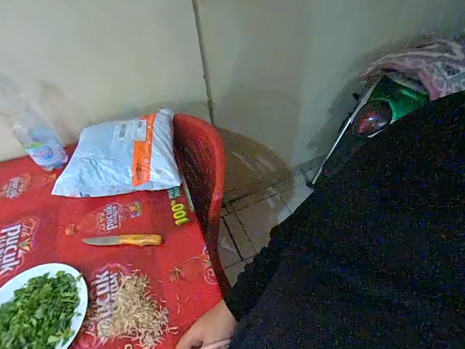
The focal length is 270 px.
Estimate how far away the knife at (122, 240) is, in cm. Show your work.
Edge pixels: (82, 239), (162, 239)
Actual size parallel to the image plane ≈ 20.1 cm
Size in pixels = 162 − 82 = 80 px
Depth = focal length × actual size / size in pixels = 270 × 20.1 / 80 = 67.8 cm
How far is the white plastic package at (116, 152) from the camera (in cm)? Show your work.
Edge pixels: (51, 191), (180, 177)
Actual size parallel to the image plane ≈ 38.0 cm
Size in pixels = √((180 − 51)² + (191 − 177)²) = 130 px
Depth = focal length × actual size / size in pixels = 270 × 38.0 / 130 = 78.9 cm
